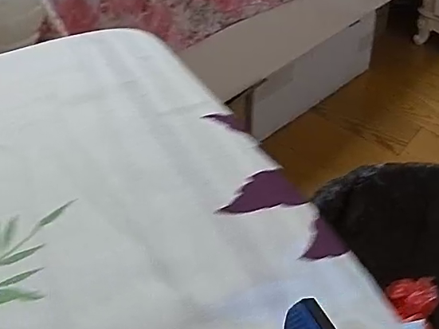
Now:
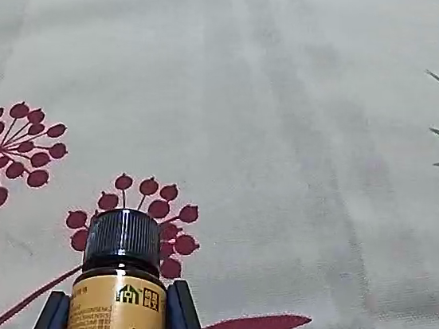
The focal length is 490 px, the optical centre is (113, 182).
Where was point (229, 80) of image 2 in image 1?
out of view
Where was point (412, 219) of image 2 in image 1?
out of view
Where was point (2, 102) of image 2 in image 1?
out of view
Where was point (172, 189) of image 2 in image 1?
out of view
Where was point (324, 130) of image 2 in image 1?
out of view
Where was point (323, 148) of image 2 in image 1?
out of view
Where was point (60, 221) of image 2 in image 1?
out of view
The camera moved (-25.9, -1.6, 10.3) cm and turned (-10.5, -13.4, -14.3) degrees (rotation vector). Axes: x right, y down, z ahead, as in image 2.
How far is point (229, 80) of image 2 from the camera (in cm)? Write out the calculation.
Same point in image 1: out of view, so can't triangulate
Depth ≈ 19.0 cm
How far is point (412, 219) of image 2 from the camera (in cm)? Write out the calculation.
Same point in image 1: out of view, so can't triangulate
Depth ≈ 13.7 cm
